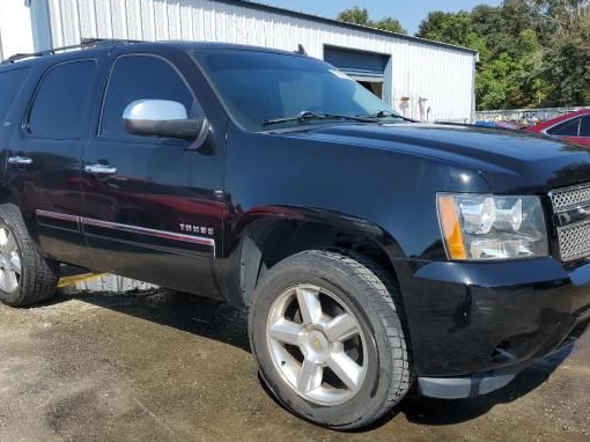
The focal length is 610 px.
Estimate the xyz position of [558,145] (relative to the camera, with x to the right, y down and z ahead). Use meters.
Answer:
(1.32, -0.38, 3.09)

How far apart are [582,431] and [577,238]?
0.96m

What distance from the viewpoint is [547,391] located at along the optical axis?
133 inches

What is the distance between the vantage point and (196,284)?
3.45 meters

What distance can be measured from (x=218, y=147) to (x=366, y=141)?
2.65ft

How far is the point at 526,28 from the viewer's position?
55.6 meters

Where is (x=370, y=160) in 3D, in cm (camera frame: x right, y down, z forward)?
(33, -26, 267)

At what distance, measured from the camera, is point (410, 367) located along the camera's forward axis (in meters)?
2.67

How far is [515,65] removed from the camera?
50.2 m

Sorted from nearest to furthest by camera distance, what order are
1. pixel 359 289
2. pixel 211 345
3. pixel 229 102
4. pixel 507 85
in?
pixel 359 289 → pixel 229 102 → pixel 211 345 → pixel 507 85

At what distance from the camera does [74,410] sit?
320 cm

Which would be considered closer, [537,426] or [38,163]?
[537,426]

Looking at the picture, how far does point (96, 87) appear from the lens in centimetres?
399

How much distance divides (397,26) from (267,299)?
2480 inches

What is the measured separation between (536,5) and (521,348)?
58.4 meters

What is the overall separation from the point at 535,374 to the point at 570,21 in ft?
171

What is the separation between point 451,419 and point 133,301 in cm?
300

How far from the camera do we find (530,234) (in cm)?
254

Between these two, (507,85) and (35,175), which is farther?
(507,85)

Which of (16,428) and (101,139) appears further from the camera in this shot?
(101,139)

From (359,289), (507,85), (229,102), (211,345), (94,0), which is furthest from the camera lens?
(507,85)

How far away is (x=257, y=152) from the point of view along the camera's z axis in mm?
3038

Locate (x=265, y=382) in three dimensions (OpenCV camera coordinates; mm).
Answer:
(-162, 886, 3334)
